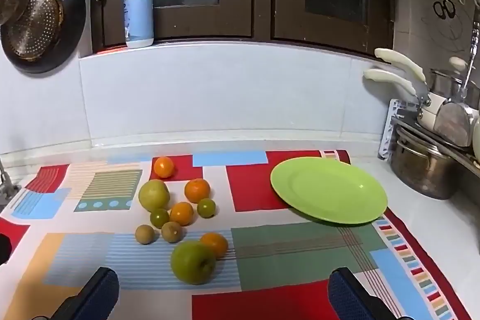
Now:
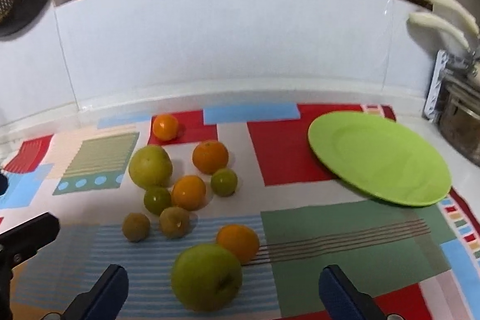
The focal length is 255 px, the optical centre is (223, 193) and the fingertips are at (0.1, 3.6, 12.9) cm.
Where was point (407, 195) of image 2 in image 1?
[345, 217]
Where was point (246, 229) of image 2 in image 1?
[220, 236]
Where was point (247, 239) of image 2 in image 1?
[220, 242]
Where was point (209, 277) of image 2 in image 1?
[195, 259]
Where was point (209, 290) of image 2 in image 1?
[194, 267]
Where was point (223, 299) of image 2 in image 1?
[203, 276]
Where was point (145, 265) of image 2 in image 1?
[151, 259]
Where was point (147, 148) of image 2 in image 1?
[152, 182]
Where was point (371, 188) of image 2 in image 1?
[315, 213]
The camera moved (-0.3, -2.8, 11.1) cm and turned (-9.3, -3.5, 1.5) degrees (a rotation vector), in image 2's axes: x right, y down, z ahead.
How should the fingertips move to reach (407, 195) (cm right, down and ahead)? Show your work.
Match in image 1: (345, 217)
Lens distortion: too large to triangulate
Depth by eye ≈ 23.5 cm
Right of the camera ≈ 20.9 cm
Down from the camera ≈ 0.3 cm
From the fingertips = (right, down, depth) - fingertips = (20.9, 0.3, 23.5) - (0.1, 3.6, 12.9) = (20.8, -3.3, 10.6) cm
Between the fingers? no
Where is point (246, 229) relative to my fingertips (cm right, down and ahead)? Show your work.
Match in image 1: (220, 236)
Lens distortion: small
Without the rotation = (220, 236) rotated by (9.3, 3.5, -1.5) degrees = (236, 194)
Parallax in y = 194 - 229 = -35 px
Pixels from centre = 194 - 193 = 1 px
Depth = (focal length * move down - pixels from centre * move ahead) / parallax = (255 * (-2.8) - 1 * 11.1) / (-35) = (-714 - 11.1) / (-35) = -725.1 / (-35) = 20.7 cm
Right of the camera = (x - centre x) * depth / focal length = (246 - 223) * 20.7 / 255 = 1.9 cm
Down from the camera = (y - centre y) * depth / focal length = (229 - 193) * 20.7 / 255 = 2.9 cm
From the fingertips = (right, down, depth) - fingertips = (1.9, 2.9, 20.7) - (0.1, 3.6, 12.9) = (1.8, -0.7, 7.8) cm
Between the fingers? no
